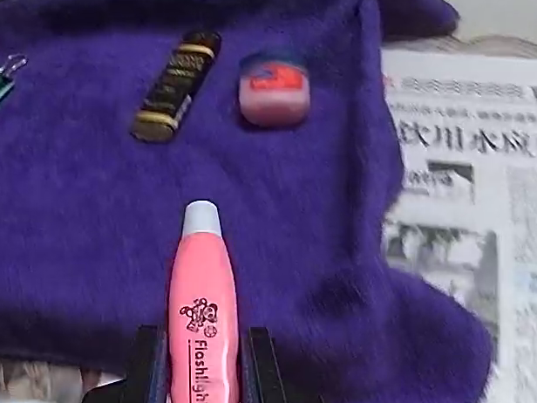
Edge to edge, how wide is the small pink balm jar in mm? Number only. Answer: 33
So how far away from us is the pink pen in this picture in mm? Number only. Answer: 111
